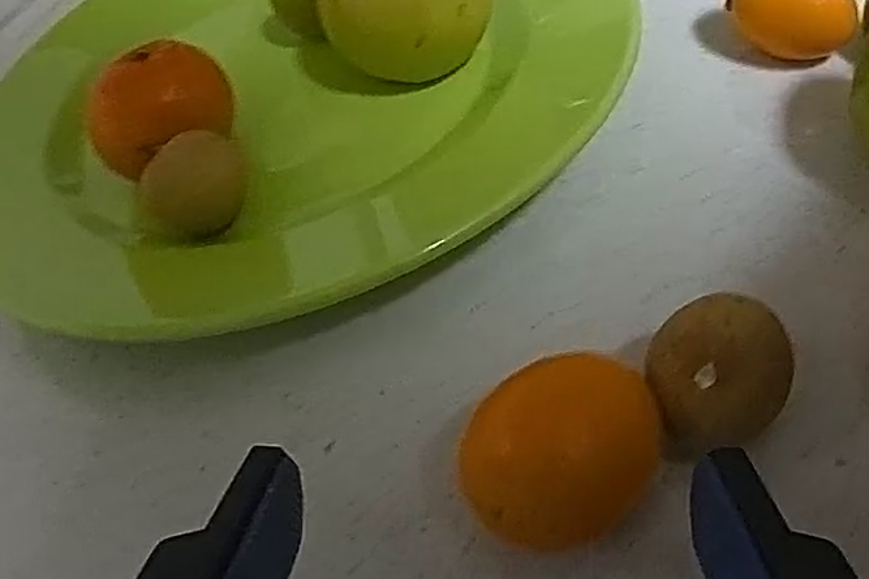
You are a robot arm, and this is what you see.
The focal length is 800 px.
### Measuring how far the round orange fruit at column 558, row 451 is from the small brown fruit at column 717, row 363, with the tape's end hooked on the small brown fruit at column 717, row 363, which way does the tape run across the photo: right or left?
Left

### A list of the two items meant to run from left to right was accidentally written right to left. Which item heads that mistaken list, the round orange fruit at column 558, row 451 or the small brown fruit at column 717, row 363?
The small brown fruit

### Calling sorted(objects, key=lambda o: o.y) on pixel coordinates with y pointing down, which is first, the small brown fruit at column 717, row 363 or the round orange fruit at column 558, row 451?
The small brown fruit

